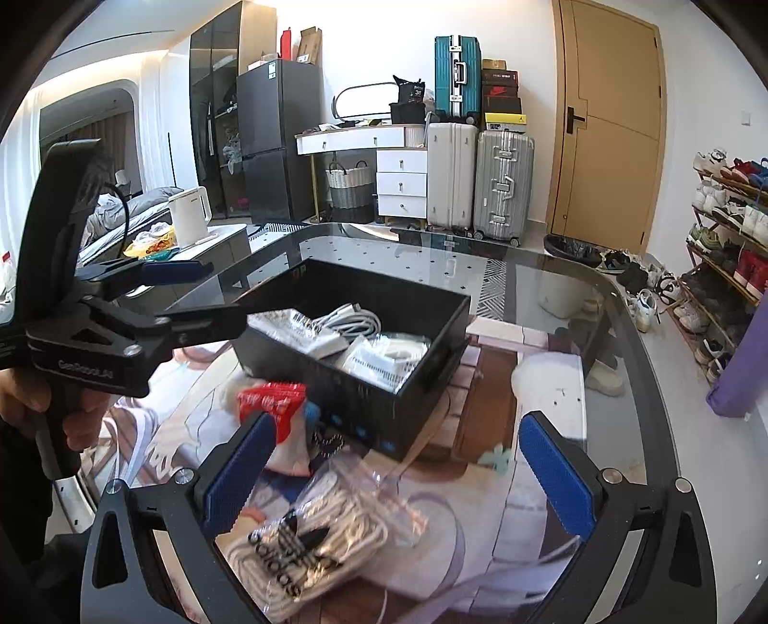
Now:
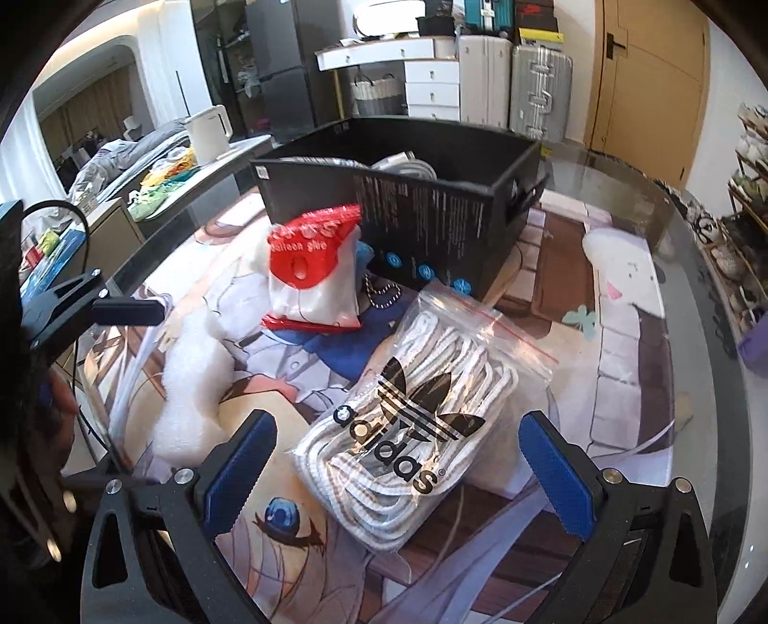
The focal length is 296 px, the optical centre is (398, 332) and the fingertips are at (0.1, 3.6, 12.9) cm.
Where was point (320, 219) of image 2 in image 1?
[276, 394]
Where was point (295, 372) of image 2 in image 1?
[264, 503]
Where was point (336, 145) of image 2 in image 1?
[293, 295]
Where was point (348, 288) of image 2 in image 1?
[301, 444]
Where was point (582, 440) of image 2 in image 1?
[484, 559]
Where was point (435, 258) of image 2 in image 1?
[366, 424]
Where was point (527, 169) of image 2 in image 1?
[456, 326]
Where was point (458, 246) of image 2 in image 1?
[380, 421]
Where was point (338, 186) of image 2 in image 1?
[289, 359]
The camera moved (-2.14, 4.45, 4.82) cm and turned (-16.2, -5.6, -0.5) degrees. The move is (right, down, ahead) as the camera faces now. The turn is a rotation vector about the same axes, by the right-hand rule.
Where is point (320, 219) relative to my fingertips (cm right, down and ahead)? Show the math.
In image 1: (276, 394)
Lens distortion: too large to triangulate
Depth ≈ 13.5 cm
Right of the camera ≈ -3.9 cm
Down from the camera ≈ -5.6 cm
From the fingertips = (right, down, depth) − fingertips = (-3.9, -5.6, 13.5) − (0.1, 3.6, 12.9) = (-4.0, -9.2, 0.6) cm
Between the fingers? no
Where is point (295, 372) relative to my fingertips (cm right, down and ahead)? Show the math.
In image 1: (264, 503)
Lens distortion: too large to triangulate
Depth ≈ 14.8 cm
Right of the camera ≈ -5.4 cm
Down from the camera ≈ 2.1 cm
From the fingertips = (right, down, depth) − fingertips = (-5.4, 2.1, 14.8) − (0.1, 3.6, 12.9) = (-5.5, -1.5, 1.9) cm
Between the fingers? no
